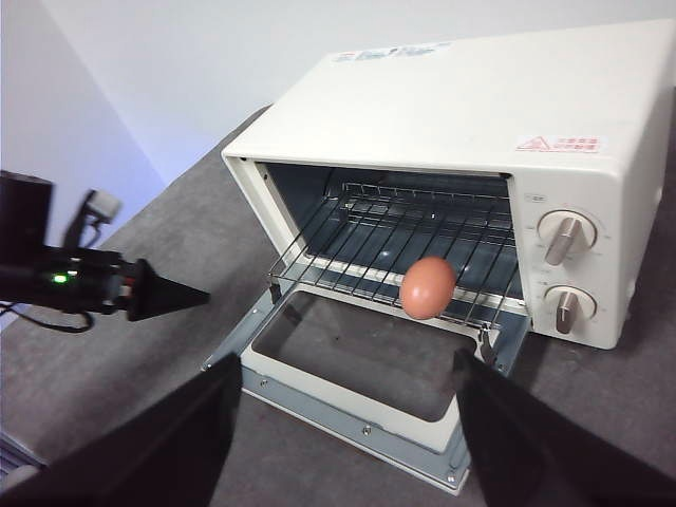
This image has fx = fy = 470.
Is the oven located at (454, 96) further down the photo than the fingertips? No
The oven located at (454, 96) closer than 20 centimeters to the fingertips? No
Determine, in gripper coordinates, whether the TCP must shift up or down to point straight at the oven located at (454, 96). Up
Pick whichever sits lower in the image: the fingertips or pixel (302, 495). Pixel (302, 495)
